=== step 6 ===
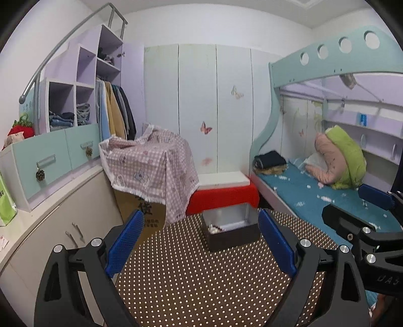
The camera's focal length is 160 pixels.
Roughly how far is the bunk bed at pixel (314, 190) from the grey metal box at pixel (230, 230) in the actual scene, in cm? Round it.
121
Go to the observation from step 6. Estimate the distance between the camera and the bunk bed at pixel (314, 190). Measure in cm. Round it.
111
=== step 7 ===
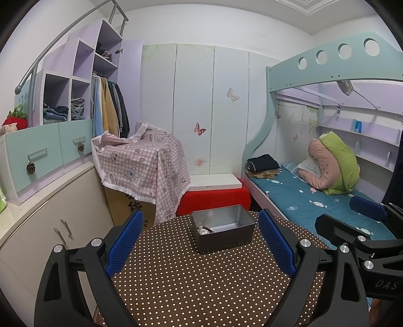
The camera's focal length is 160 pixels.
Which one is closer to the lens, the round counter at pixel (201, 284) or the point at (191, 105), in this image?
round counter at pixel (201, 284)
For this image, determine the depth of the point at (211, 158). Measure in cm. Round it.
172
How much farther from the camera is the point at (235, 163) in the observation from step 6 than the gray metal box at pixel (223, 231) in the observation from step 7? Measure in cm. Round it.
144
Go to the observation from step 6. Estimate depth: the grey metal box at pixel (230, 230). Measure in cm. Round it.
34
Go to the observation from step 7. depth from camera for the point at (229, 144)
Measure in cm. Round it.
170
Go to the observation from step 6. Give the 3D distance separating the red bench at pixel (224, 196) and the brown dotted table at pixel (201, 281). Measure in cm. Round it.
121
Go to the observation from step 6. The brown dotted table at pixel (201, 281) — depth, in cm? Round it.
27
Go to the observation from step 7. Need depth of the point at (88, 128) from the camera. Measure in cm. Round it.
86
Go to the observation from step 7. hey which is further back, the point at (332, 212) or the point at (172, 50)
point at (172, 50)
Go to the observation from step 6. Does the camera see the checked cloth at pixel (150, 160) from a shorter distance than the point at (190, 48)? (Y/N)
Y.
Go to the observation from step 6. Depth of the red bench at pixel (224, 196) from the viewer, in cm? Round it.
146
